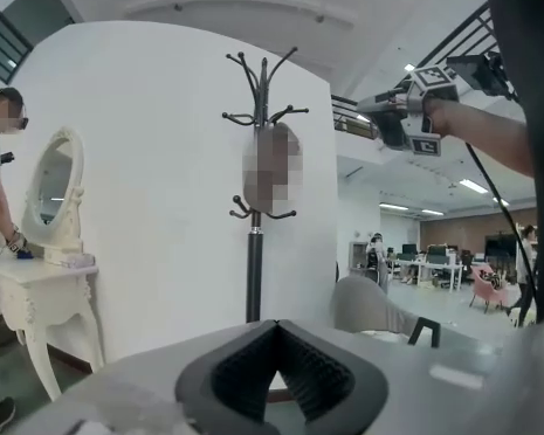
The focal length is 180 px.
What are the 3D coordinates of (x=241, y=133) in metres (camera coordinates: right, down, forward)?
(-0.151, -0.428, 0.848)

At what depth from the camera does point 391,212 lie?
4.823 m

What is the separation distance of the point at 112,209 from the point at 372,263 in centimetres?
377.6

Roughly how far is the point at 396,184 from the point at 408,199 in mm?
1458

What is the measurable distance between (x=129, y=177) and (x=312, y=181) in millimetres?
922

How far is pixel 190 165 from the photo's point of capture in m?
0.784

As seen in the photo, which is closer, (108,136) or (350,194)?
(108,136)

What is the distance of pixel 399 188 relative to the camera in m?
4.296

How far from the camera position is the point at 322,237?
0.828 meters

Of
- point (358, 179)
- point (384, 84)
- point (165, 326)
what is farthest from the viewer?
point (358, 179)

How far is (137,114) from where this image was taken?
2.536 ft

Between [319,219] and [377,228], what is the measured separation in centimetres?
394.3

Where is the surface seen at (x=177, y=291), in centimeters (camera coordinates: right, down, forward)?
(-42.4, 33.2, 68.9)

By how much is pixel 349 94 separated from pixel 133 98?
4.154 meters

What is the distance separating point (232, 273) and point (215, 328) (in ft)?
0.896

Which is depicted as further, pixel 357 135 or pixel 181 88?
pixel 357 135

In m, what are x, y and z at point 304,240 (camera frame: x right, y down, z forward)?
(0.152, 0.105, 0.807)

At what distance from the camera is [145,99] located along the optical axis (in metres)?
0.792

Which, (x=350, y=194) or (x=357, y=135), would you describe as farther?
(x=350, y=194)

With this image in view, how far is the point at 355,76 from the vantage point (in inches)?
118.92

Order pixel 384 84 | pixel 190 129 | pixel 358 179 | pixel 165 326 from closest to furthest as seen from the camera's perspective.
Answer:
1. pixel 165 326
2. pixel 190 129
3. pixel 384 84
4. pixel 358 179

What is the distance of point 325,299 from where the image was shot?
2.578 ft

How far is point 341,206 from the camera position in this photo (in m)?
3.953
